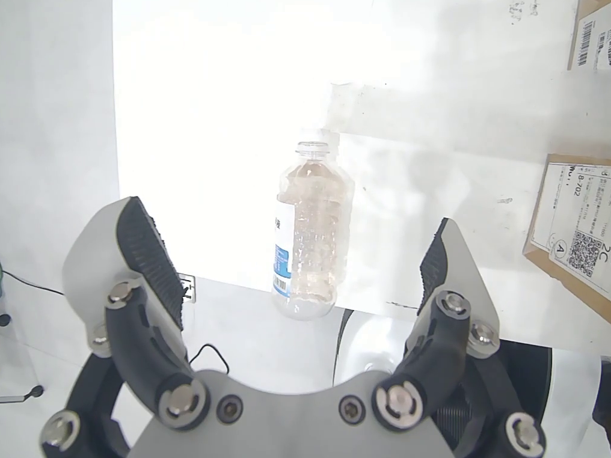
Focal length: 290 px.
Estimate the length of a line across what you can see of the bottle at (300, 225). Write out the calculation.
Physical size ~ 5.9 cm
Opposite edges: (275, 224), (341, 228)
Apparent size = sqrt((341 - 275)**2 + (228 - 224)**2) = 66 px
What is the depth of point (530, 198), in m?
0.258
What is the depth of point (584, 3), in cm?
20.2
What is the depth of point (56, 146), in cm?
107.5
